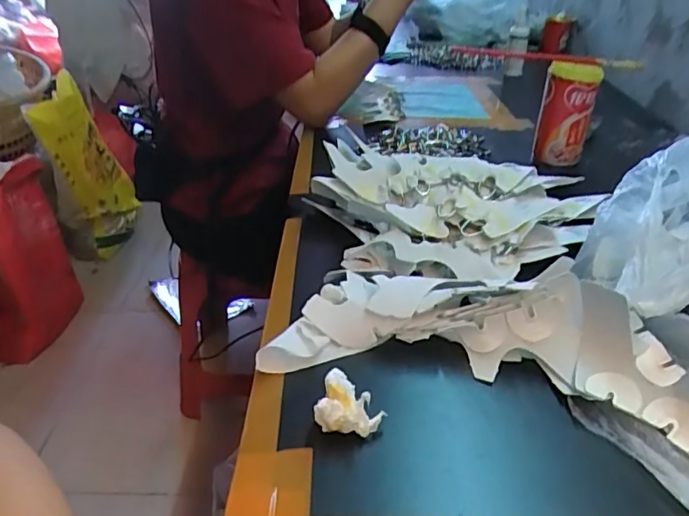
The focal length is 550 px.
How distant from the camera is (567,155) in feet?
2.416

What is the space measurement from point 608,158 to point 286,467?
671 mm

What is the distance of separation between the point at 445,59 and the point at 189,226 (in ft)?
2.129

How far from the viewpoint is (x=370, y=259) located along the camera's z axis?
0.533 meters

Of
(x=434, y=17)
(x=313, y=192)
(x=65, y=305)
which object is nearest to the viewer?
(x=313, y=192)

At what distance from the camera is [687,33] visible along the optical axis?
0.867 metres

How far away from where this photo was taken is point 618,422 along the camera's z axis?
0.369 metres

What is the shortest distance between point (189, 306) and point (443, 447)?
92.1cm

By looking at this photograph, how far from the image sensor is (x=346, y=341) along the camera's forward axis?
437 millimetres

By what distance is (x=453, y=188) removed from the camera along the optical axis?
56.0 cm

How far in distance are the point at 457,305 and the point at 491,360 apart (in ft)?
0.161

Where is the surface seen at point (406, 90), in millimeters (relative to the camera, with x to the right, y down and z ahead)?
(114, -308, 1010)

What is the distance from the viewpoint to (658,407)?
0.365 metres

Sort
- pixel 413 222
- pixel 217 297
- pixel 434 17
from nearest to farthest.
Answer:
pixel 413 222
pixel 217 297
pixel 434 17

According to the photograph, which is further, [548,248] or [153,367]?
[153,367]

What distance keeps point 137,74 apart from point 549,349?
1880 millimetres

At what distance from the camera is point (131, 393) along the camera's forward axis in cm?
136.3

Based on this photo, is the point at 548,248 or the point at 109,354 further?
the point at 109,354

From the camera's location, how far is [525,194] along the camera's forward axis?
556mm

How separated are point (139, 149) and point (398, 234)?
0.643 m

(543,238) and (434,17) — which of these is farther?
(434,17)

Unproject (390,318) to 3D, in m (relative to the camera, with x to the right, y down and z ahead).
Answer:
(0.036, 0.048, 0.432)

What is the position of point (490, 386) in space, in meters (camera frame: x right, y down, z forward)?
(0.108, 0.095, 0.406)
